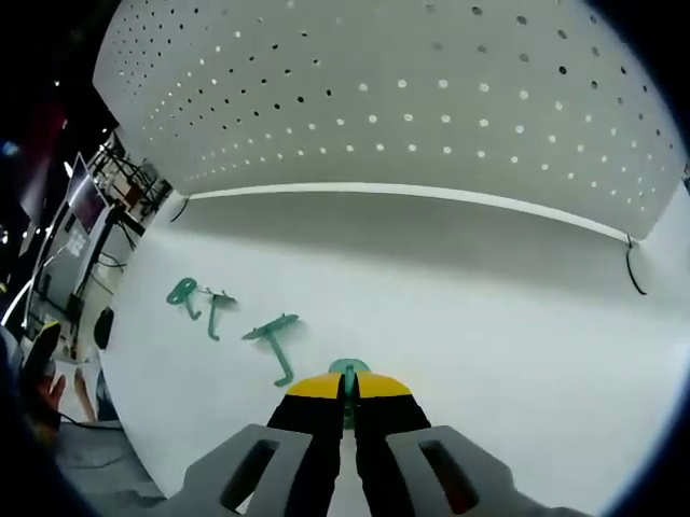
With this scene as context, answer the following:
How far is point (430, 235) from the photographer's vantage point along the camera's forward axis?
0.163m

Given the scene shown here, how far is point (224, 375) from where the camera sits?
15.2 centimetres

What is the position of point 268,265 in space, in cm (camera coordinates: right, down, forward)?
(-7.1, -0.1, 19.6)

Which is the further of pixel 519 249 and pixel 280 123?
pixel 280 123

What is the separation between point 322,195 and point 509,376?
0.221m

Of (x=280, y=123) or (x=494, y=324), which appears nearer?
(x=494, y=324)

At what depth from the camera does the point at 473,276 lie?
138mm

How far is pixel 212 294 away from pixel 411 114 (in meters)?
0.220

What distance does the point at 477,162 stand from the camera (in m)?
0.135

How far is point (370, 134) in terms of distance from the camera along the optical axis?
5.88 inches

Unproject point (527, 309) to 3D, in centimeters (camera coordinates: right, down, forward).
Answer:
(11.7, 2.8, 11.4)

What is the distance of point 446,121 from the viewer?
11.7cm

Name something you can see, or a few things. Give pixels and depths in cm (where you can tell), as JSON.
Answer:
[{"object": "white perforated mounting plate", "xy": [410, 98], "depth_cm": 11.2}, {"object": "small green metal hook", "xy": [346, 369]}]

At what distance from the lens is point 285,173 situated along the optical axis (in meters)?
0.222

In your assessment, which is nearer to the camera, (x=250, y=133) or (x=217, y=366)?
(x=217, y=366)

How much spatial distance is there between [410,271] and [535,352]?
10.5cm

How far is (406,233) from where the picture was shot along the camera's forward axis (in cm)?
17.0

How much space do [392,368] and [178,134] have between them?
34.5 cm
